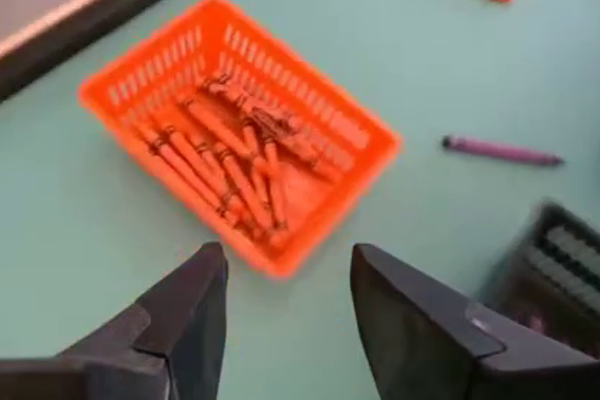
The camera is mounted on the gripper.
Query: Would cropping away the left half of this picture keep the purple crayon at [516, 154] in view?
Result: Yes.
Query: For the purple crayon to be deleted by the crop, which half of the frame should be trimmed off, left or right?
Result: Right.
